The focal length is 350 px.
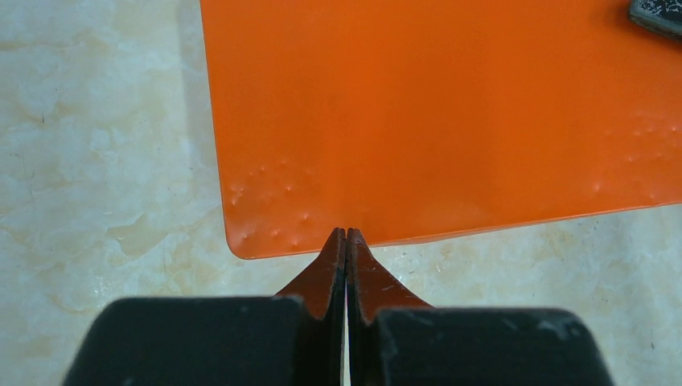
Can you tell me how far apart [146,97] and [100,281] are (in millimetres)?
145

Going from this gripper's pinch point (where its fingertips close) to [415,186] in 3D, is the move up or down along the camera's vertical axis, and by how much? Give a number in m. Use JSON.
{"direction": "up", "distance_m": 0.023}

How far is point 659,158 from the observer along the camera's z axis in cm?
21.0

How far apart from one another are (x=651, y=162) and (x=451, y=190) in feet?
0.415

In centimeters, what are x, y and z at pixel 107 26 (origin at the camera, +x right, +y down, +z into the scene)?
(-19.1, -13.3, 27.4)

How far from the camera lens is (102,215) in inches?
10.23

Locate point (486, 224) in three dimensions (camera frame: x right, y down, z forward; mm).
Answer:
(82, 19, 203)

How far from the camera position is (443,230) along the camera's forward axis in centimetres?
20.1

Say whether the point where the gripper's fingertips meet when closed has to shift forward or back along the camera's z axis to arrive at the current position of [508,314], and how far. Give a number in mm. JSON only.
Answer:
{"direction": "back", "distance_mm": 117}

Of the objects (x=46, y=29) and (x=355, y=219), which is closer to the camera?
(x=355, y=219)

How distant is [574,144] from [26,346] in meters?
0.388

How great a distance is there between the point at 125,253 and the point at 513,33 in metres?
0.308

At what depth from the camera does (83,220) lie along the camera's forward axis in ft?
0.842

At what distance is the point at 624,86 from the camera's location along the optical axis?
211 mm

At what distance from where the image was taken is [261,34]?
0.201m

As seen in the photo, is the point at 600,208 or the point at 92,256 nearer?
the point at 600,208

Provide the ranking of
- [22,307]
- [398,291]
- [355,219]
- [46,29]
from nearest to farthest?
[398,291] < [355,219] < [22,307] < [46,29]

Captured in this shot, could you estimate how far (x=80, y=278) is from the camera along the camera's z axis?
0.252 meters

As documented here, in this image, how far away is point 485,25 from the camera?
20.8 centimetres

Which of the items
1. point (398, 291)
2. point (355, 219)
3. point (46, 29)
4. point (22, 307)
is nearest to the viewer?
point (398, 291)

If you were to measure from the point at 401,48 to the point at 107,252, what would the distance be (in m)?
0.255

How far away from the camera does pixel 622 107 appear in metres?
0.210

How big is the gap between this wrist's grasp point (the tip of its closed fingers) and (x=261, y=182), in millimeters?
71

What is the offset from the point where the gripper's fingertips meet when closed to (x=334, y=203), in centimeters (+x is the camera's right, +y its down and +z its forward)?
(-0.7, -1.3, 4.6)

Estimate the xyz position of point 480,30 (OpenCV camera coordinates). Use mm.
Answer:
(80, -97, 207)

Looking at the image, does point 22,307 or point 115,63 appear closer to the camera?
point 22,307
